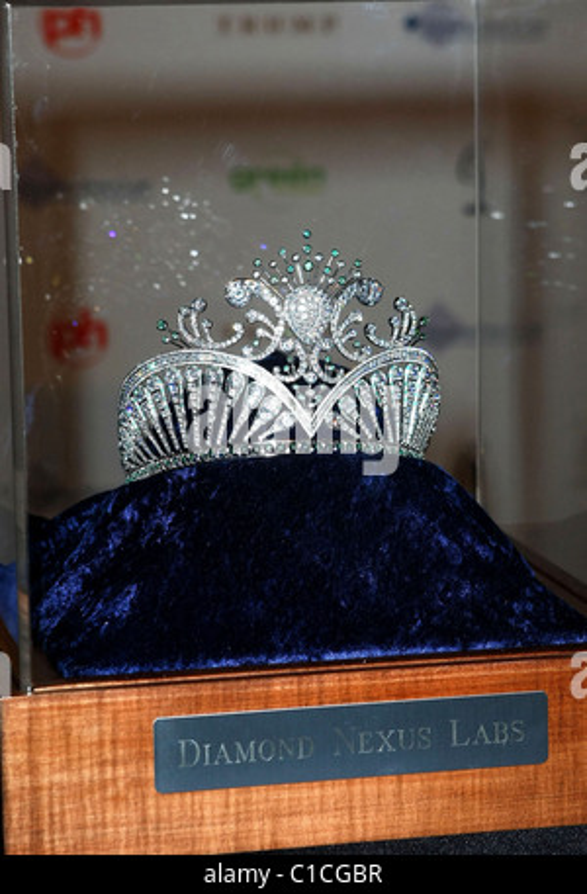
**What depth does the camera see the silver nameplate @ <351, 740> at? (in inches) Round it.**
It's roughly 35 inches from the lens.

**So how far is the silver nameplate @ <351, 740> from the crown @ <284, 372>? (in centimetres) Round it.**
roughly 23 centimetres

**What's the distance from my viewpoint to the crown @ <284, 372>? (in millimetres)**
I'd say 1029 millimetres.

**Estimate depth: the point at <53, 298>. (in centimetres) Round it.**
Estimated at 113 centimetres.

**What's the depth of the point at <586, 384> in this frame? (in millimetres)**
I'd estimate 1002 millimetres.

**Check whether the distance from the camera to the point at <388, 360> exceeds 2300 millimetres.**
no

